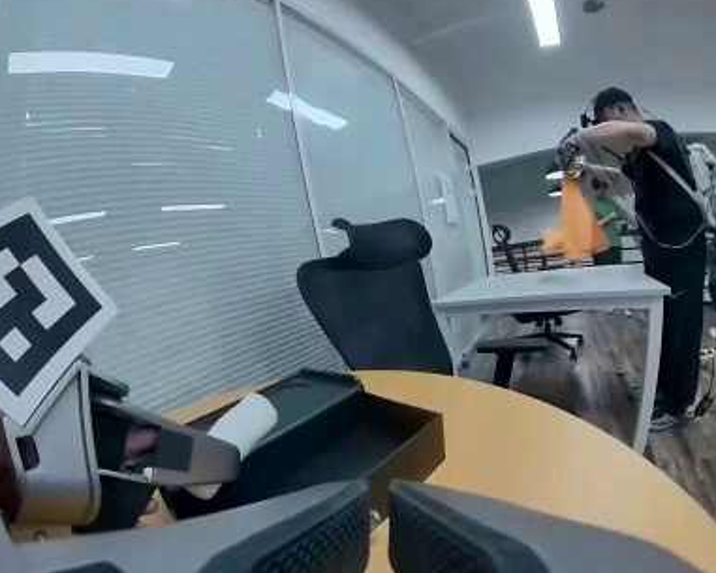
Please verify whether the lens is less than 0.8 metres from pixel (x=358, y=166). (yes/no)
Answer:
no
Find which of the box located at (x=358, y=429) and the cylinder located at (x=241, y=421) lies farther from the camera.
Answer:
the box
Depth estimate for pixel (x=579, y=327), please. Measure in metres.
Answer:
2.53 metres
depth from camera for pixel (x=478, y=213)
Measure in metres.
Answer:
3.55 metres
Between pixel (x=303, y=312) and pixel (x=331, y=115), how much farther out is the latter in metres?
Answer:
0.29 metres
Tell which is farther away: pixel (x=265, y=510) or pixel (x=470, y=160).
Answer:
pixel (x=470, y=160)
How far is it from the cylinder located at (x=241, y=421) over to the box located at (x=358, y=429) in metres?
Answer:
0.17 metres
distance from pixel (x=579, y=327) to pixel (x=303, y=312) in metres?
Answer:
2.97 metres
